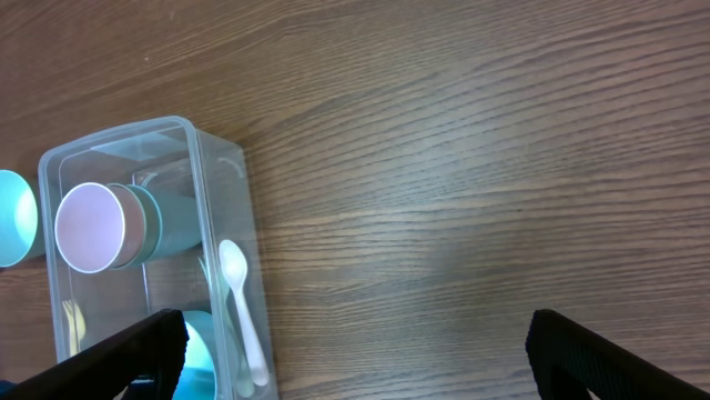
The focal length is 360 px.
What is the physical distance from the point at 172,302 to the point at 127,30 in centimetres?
34.5

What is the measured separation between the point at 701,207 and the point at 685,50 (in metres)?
0.13

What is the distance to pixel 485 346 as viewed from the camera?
33.0 cm

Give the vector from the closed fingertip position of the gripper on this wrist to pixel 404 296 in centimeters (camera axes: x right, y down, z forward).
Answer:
(5.1, 6.0, 25.6)

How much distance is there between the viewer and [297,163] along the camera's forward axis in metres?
0.38

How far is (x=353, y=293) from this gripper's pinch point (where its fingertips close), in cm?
27.7

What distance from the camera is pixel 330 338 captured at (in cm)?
37.1

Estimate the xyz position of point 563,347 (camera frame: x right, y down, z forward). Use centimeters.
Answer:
(4.7, 3.3, 8.0)

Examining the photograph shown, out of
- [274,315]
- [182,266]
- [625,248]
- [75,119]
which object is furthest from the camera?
[75,119]

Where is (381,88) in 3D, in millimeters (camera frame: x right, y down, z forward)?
(29, -110, 361)

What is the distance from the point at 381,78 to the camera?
0.36 metres

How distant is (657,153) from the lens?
0.30 metres

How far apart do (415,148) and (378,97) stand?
0.210ft

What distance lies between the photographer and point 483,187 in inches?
13.10

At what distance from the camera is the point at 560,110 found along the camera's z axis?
316 millimetres

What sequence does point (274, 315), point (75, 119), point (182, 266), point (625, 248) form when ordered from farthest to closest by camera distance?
1. point (75, 119)
2. point (182, 266)
3. point (274, 315)
4. point (625, 248)

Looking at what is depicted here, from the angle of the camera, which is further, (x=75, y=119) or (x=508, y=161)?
(x=75, y=119)

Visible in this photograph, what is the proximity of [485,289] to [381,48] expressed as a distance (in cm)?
25.5

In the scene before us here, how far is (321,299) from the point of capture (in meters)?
0.38

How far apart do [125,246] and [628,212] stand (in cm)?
42.1

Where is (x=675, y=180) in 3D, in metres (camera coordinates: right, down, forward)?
(0.265, -0.015, 0.292)

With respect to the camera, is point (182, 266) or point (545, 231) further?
point (182, 266)

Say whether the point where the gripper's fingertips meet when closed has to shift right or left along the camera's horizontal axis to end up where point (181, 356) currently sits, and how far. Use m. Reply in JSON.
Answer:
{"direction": "left", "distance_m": 0.045}

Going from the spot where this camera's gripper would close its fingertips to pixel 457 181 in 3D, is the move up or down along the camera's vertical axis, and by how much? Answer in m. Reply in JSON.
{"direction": "up", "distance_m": 0.051}

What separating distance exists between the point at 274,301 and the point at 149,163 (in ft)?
0.73

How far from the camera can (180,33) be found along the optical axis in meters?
0.43

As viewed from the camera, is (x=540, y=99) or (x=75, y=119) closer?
(x=540, y=99)
